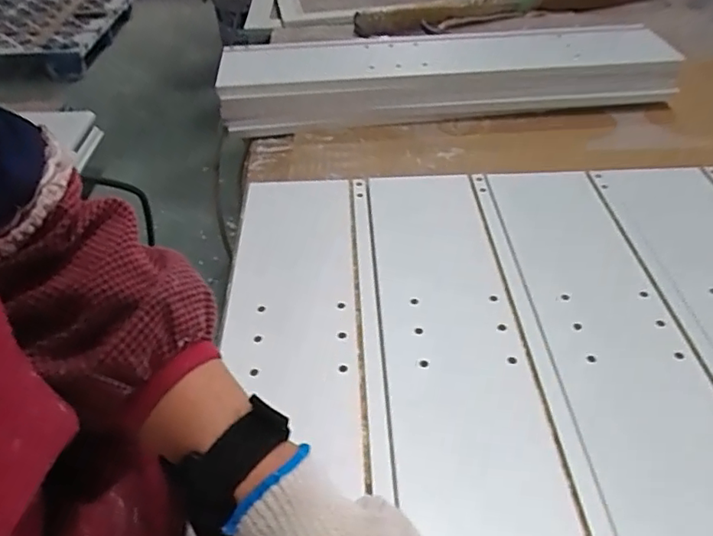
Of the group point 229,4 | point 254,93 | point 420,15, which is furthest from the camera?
point 229,4

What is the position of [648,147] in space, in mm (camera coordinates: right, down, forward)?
(341, -141, 676)

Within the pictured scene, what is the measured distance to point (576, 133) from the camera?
2.231 ft

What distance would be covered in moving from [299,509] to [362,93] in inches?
20.47

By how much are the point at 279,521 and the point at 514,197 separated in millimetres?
436

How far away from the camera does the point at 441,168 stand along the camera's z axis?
0.624 metres

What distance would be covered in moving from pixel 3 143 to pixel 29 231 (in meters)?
0.038

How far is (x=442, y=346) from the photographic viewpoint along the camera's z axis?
1.414 ft

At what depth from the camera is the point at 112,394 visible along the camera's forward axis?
10.06 inches

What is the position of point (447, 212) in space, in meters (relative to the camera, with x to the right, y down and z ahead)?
(0.088, -0.054, 0.565)

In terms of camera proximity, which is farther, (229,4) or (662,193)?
(229,4)

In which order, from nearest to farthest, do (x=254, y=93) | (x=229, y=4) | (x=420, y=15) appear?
(x=254, y=93), (x=420, y=15), (x=229, y=4)

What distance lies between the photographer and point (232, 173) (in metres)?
1.689

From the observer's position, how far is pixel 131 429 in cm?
26.8

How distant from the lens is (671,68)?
0.678 meters

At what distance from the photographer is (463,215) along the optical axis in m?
0.560

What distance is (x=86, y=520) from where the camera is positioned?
0.257 metres

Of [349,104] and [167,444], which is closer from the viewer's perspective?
[167,444]

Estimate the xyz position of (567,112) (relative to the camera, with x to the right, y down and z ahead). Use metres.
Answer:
(0.256, -0.189, 0.704)

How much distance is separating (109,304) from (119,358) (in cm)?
2.5

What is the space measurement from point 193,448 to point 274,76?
1.793ft

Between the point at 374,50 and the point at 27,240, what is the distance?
1.760ft

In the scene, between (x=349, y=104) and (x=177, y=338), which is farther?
(x=349, y=104)
